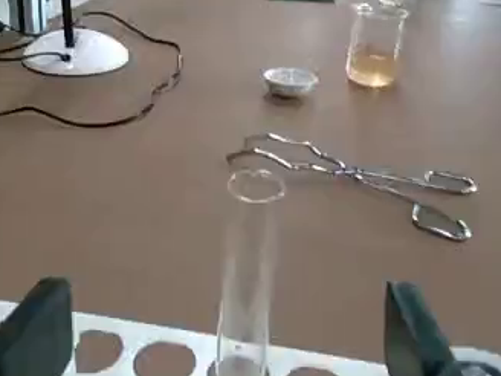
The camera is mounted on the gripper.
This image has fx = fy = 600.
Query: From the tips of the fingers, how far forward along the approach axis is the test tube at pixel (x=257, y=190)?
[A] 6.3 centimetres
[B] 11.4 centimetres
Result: [B] 11.4 centimetres
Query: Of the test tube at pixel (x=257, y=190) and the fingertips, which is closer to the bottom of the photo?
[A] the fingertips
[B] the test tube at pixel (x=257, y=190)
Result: [A] the fingertips
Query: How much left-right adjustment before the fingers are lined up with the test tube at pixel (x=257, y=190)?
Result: right by 0.4 centimetres
